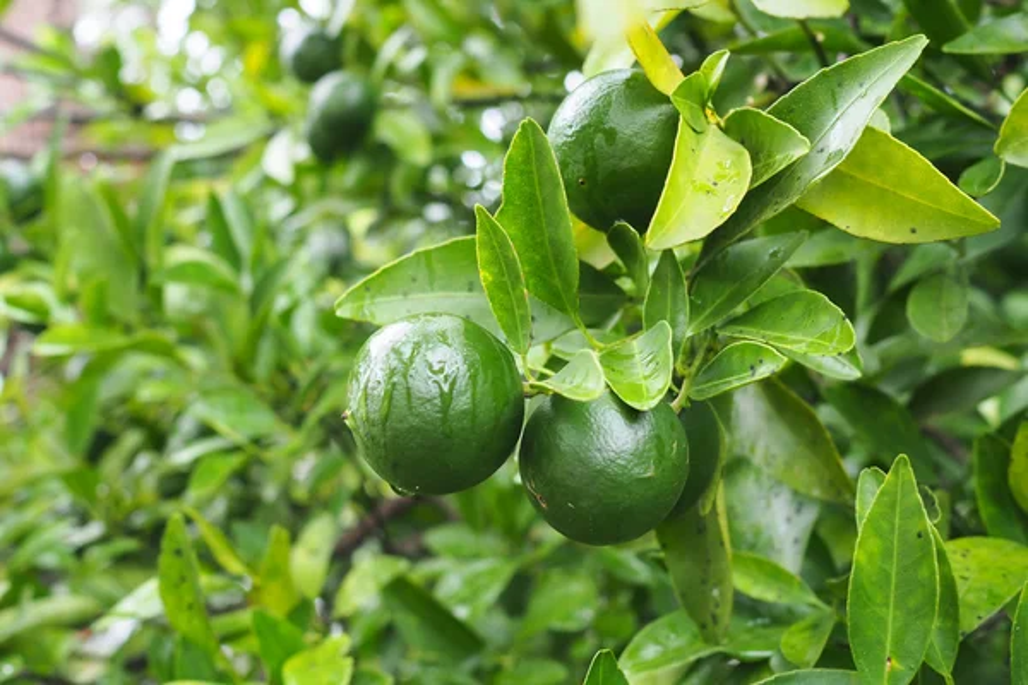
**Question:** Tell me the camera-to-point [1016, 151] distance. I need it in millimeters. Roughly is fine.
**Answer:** Approximately 502 millimeters.

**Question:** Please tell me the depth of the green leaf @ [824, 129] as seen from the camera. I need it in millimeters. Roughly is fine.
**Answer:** Approximately 461 millimeters.

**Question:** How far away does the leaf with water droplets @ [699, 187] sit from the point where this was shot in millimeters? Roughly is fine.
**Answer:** Approximately 457 millimeters.

